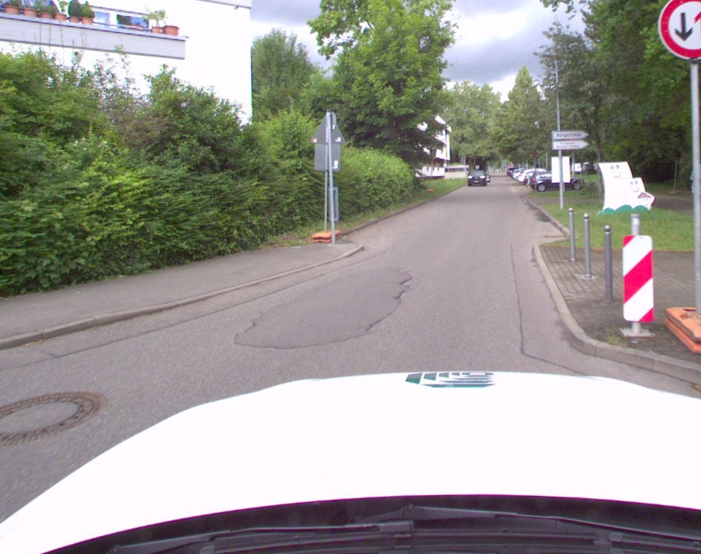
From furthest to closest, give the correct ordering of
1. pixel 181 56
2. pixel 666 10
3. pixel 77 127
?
pixel 181 56 > pixel 77 127 > pixel 666 10

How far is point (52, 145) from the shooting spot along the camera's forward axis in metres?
8.68

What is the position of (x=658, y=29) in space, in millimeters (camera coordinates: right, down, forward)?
(2684, -2097, 4048)

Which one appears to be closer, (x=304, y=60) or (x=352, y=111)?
(x=352, y=111)

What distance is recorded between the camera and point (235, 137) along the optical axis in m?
11.2

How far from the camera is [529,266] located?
8.79 meters

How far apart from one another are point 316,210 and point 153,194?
5.61m

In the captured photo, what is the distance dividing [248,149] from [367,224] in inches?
219

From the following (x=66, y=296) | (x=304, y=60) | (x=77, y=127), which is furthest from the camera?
(x=304, y=60)

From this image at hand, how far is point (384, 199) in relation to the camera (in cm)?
2043

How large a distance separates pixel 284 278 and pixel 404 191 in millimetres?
16478

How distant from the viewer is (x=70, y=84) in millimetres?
10346

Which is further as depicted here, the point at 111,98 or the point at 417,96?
the point at 417,96

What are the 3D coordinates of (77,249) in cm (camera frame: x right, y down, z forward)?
(-373, -46, 839)

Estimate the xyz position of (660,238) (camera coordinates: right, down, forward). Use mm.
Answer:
(6839, -739, 10991)

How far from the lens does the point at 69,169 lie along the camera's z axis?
8405 millimetres

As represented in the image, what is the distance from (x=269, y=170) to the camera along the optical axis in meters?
12.0

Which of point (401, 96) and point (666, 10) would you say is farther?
point (401, 96)

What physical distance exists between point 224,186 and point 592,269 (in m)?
6.84

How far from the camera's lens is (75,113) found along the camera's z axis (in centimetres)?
882

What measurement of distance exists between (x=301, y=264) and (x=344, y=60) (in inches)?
840

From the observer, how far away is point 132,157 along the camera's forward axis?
373 inches

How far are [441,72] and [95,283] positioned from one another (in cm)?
2317
